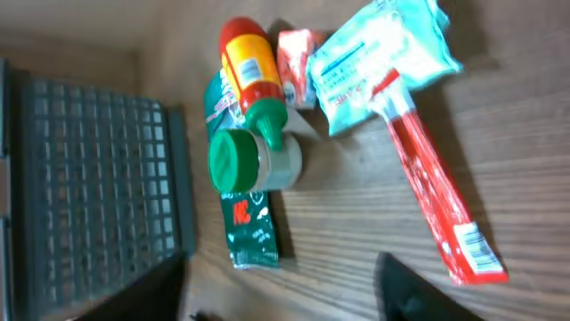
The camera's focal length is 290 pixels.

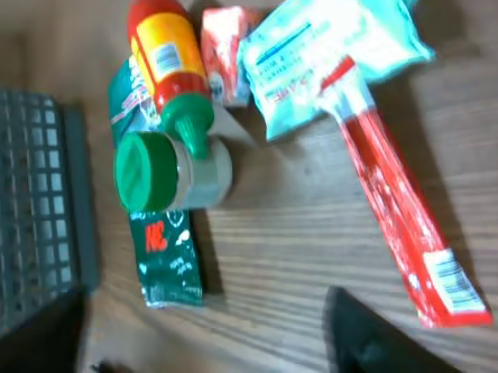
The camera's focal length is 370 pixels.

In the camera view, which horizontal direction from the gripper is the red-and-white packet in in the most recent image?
right
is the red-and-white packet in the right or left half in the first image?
right
